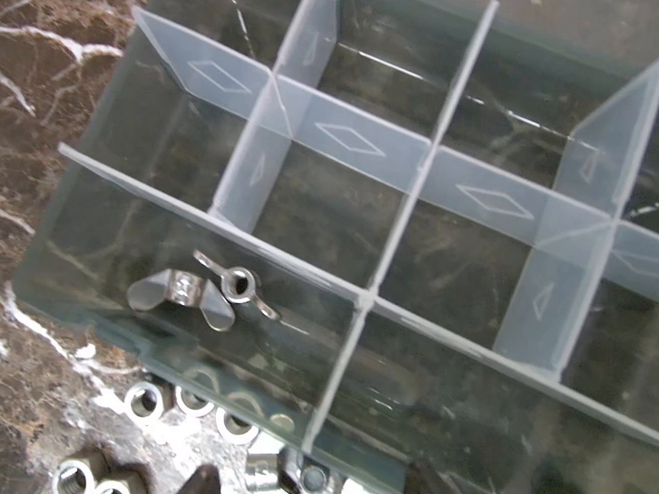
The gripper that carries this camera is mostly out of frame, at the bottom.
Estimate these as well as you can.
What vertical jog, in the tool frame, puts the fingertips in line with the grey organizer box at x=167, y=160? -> Up 5.8 centimeters
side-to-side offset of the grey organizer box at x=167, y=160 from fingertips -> Left 8.5 centimeters
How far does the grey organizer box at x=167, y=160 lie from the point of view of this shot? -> 20.4 centimeters
